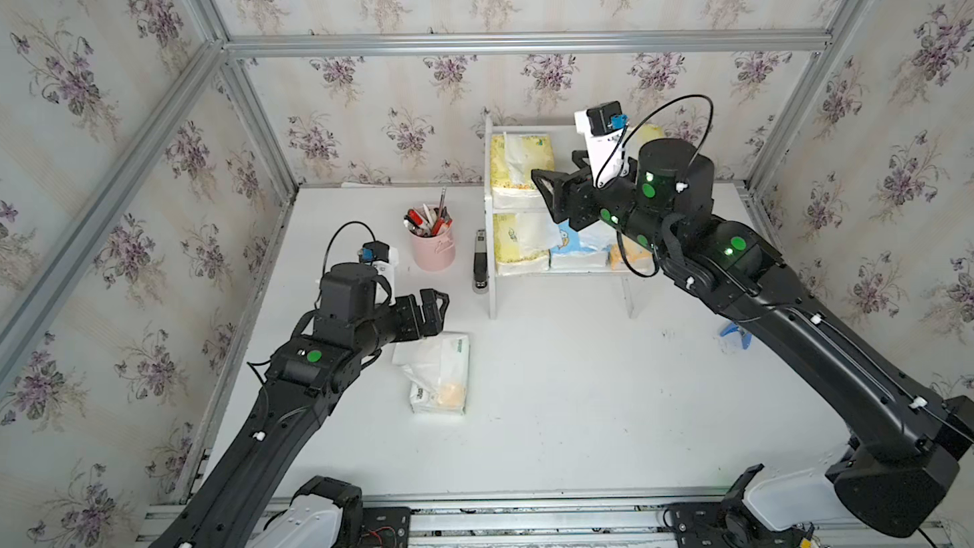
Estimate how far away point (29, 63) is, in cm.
59.2
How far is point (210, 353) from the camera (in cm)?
93.7
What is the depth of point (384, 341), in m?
0.649
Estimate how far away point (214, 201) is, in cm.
96.0
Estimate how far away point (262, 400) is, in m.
0.496
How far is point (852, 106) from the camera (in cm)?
94.9
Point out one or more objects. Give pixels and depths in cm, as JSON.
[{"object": "white tissue pack", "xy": [435, 366], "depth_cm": 87.1}, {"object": "pens in cup", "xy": [426, 222], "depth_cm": 102.2}, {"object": "pink pen cup", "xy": [432, 253], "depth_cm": 100.9}]
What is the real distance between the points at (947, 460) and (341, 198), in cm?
116.9
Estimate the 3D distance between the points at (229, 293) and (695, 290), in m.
0.927
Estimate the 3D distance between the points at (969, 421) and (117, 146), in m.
1.052
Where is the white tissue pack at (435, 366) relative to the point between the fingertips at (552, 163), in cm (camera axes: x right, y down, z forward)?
-18.8, 33.2, 21.9
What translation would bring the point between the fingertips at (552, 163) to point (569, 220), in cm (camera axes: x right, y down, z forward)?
1.4, 7.7, -6.7
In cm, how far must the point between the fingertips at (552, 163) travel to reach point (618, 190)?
12.6
